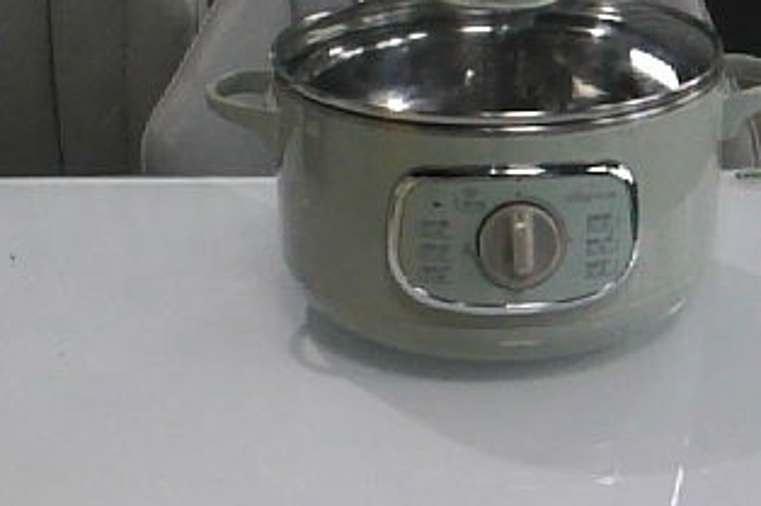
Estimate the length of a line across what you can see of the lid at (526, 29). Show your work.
Real size ≈ 23.1 cm
Endpoints: (289, 29), (713, 29)
Apparent size = 713 − 289 = 424 px
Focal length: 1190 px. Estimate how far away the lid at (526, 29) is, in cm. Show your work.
Distance from the camera = focal length × real size ÷ apparent size = 1190 × 23.1 ÷ 424 = 64.8 cm
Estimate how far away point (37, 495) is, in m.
0.542
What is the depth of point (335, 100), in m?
0.567
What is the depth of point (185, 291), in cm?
71.6
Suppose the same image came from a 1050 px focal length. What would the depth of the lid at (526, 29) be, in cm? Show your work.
Distance from the camera = focal length × real size ÷ apparent size = 1050 × 23.1 ÷ 424 = 57.2 cm
